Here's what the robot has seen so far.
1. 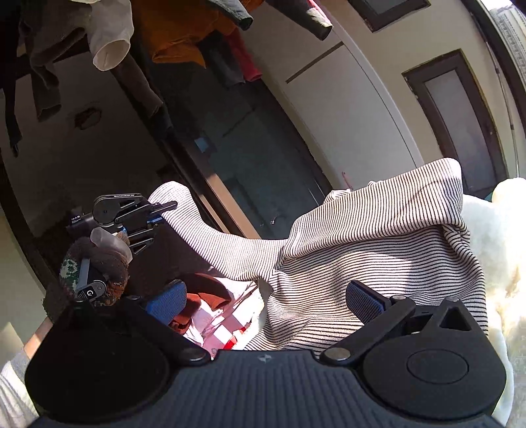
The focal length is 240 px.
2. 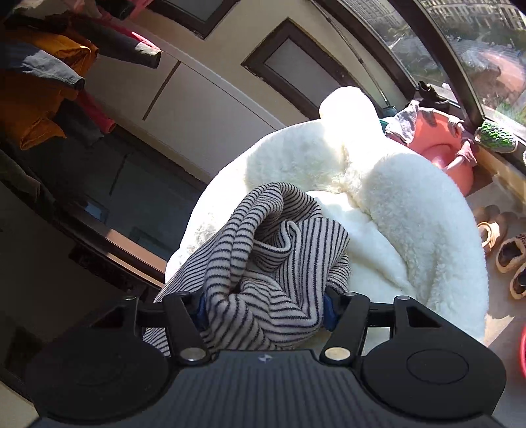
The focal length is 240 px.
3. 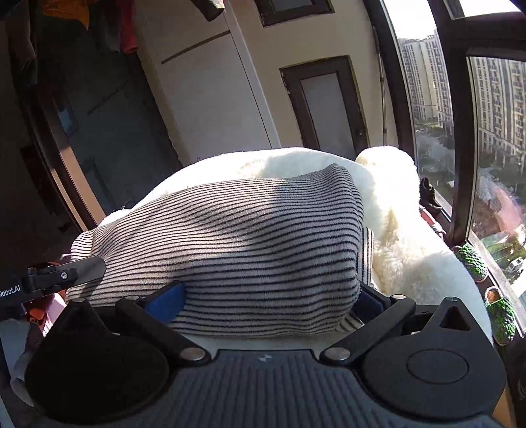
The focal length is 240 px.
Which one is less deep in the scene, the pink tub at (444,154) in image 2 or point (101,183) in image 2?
That's the pink tub at (444,154) in image 2.
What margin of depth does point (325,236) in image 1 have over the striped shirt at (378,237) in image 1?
Just about 3.2 inches.
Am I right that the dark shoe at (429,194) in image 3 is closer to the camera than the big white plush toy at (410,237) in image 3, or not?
nope
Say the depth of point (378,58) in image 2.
Its depth is about 47.3 inches.
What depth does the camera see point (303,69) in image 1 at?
Roughly 53.8 inches.
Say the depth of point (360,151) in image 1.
58.7 inches or so.
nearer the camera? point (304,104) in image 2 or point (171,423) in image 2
Going with point (171,423) in image 2.
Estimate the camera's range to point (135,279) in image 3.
Roughly 5.7 inches from the viewpoint.
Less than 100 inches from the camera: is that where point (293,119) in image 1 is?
yep
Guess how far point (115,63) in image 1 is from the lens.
Estimated at 18.0 inches.
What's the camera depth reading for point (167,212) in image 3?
About 7.0 inches from the camera.
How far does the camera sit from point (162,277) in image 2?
Around 43.2 inches.
